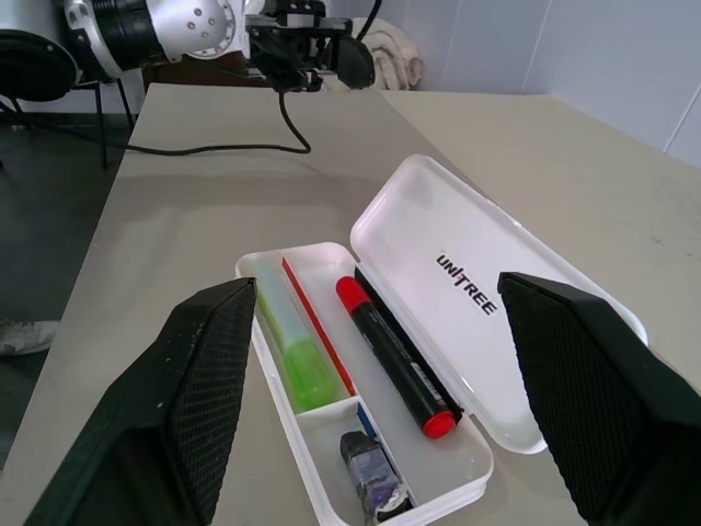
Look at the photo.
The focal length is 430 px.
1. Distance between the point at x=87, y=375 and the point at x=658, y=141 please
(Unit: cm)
80.8
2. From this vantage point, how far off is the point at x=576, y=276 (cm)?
21.0
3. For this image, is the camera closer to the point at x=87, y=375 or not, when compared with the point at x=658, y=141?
Yep
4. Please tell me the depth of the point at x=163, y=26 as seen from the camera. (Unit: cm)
32.5
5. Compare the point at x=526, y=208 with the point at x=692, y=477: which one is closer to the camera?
point at x=692, y=477
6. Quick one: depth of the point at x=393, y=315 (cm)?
29.8
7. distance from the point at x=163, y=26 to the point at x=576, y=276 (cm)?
33.4
